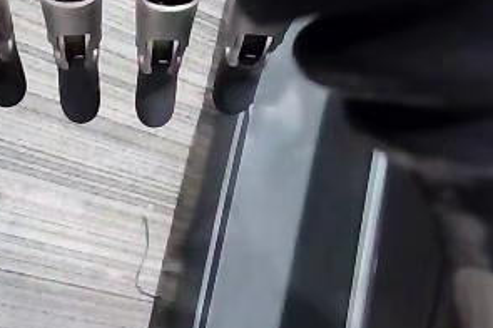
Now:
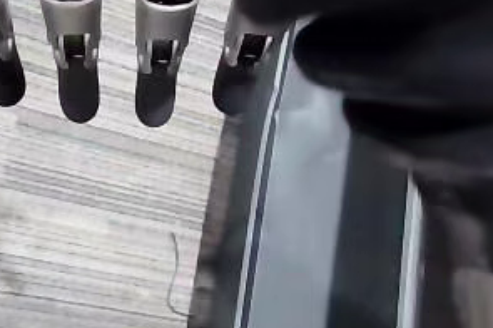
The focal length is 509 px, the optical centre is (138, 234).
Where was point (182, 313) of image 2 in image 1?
[150, 294]
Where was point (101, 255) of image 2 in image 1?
[73, 234]
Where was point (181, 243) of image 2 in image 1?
[152, 227]
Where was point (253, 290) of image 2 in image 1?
[216, 276]
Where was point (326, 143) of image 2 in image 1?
[296, 138]
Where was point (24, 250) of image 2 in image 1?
out of view
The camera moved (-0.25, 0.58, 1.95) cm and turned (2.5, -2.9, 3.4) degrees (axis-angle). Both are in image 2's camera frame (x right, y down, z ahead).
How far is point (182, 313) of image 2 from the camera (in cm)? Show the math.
Match in image 1: (150, 294)
Lens distortion: small
Without the rotation = (150, 294) rotated by (-2.5, 2.9, -3.4) degrees = (180, 315)
Disparity in x = 180 - 182 = -2 px, too small to triangulate
Depth ~ 62.6 cm
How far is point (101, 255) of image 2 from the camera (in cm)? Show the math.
Match in image 1: (73, 234)
Lens distortion: small
Without the rotation = (73, 234) rotated by (-2.5, 2.9, -3.4) degrees = (100, 259)
Disparity in y = 259 - 255 = 4 px, too small to triangulate
Depth ~ 59.6 cm
